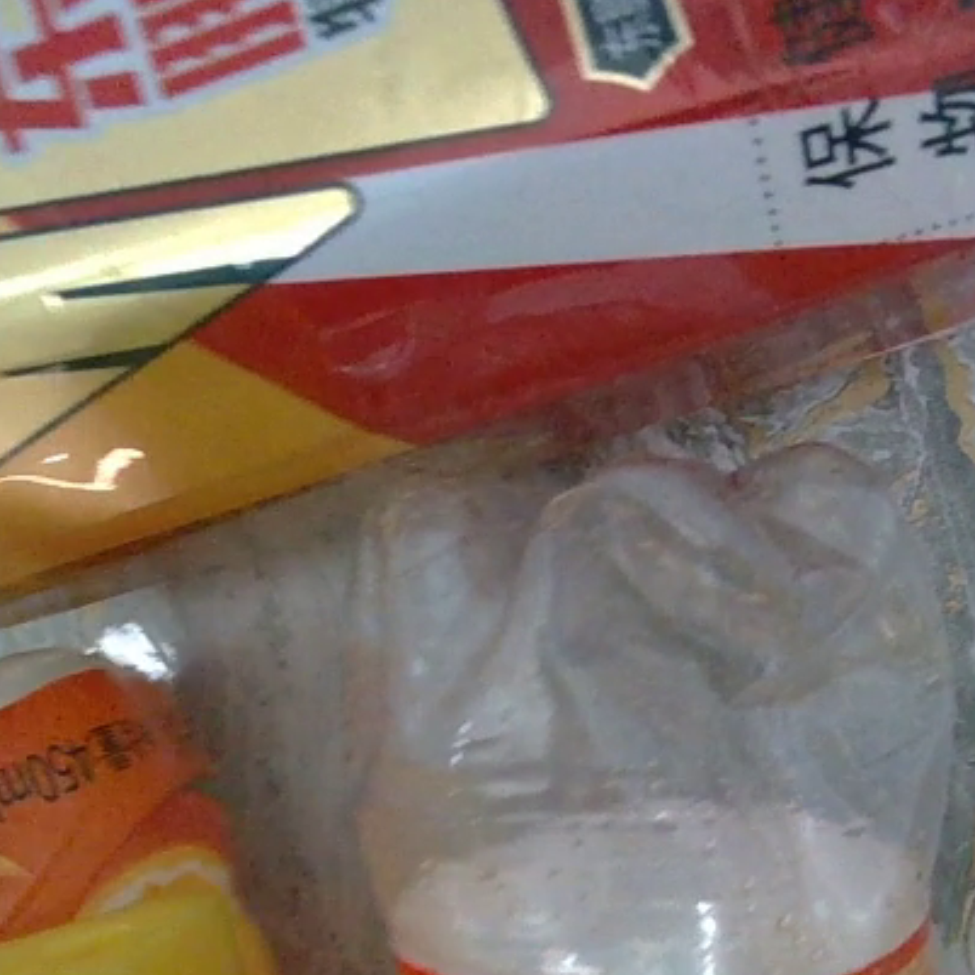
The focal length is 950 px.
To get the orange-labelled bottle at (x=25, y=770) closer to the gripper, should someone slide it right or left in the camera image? Right.
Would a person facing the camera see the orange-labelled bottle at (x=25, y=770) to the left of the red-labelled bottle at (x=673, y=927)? No.
